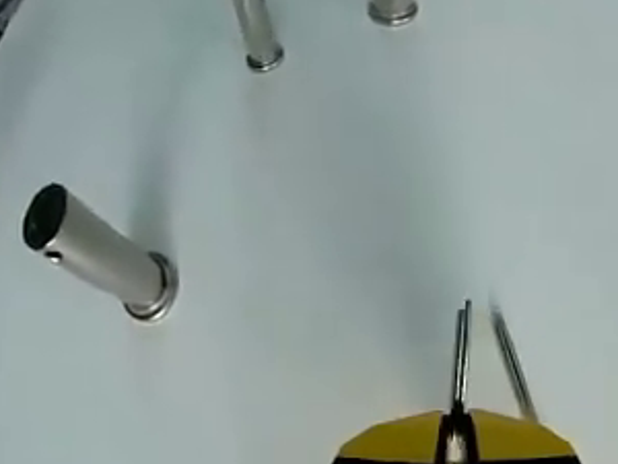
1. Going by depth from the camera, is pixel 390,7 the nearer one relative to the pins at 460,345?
Nope
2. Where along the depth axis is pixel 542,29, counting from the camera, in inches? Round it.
Approx. 7 in
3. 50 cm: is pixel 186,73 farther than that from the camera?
Nope
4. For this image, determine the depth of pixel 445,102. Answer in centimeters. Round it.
Approx. 17 cm
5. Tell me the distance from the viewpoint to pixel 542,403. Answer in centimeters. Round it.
Approx. 12 cm
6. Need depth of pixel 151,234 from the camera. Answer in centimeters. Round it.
Approx. 17 cm
